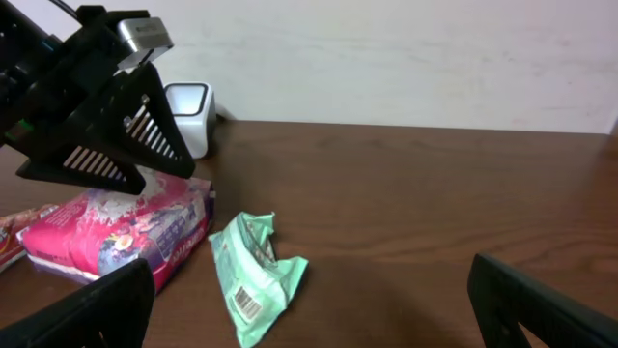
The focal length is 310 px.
What lateral offset separates the packet from the gripper's fingertips?
(A) 4.2 centimetres to the left
(B) 4.2 centimetres to the right
A
Is the target, the pink package, left or right of where the fingers are?
(A) right
(B) left
B
Should the jaws be shifted right to match up with the scanner?
(A) No
(B) Yes
A
How far is the packet beyond where the jaws currently end, along the gripper axis?
(A) 6.0 centimetres
(B) 11.7 centimetres
B
